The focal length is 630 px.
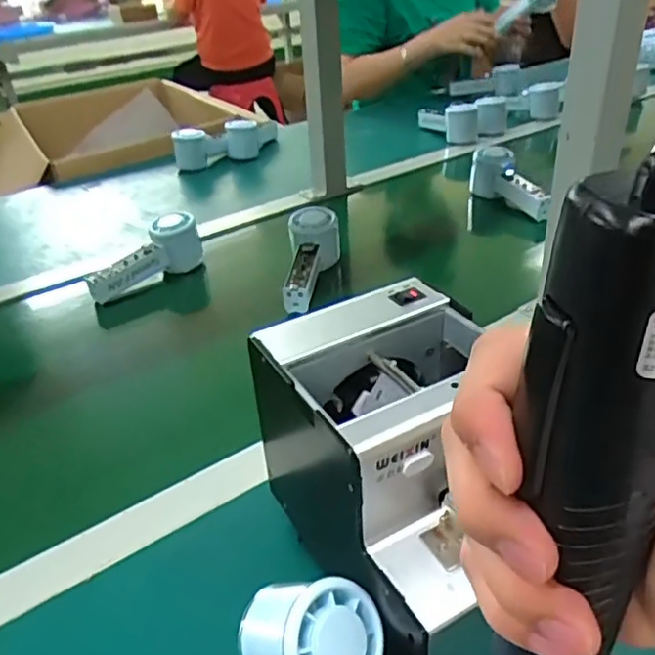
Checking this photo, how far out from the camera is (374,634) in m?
0.322

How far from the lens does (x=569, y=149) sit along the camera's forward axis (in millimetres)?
1598

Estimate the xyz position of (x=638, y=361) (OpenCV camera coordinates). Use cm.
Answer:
(6.5, 0.7, 13.1)

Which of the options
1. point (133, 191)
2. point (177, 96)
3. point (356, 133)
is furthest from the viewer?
point (177, 96)

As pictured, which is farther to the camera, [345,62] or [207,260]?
[345,62]

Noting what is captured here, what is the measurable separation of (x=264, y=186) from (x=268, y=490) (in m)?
0.727

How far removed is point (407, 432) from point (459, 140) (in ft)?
3.041

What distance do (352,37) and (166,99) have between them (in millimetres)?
514

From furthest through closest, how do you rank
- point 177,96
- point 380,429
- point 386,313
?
point 177,96 > point 386,313 > point 380,429

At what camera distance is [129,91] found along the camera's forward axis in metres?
1.578

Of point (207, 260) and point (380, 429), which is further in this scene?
point (207, 260)

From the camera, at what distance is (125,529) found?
443 mm

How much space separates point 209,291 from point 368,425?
0.538 m

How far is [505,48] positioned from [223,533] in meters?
1.372

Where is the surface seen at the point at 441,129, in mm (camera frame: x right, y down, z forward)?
(213, -370, 1176)

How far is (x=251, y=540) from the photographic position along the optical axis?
42.8cm

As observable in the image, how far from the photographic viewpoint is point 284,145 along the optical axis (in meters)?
1.238

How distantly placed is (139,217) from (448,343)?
2.217 feet

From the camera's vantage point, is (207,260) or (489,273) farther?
(489,273)

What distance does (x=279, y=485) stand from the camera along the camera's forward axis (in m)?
0.457

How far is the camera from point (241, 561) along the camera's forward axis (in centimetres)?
41.6

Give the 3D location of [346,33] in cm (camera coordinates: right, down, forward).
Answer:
(4.3, -65.7, 140.9)

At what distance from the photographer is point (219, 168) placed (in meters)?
1.124
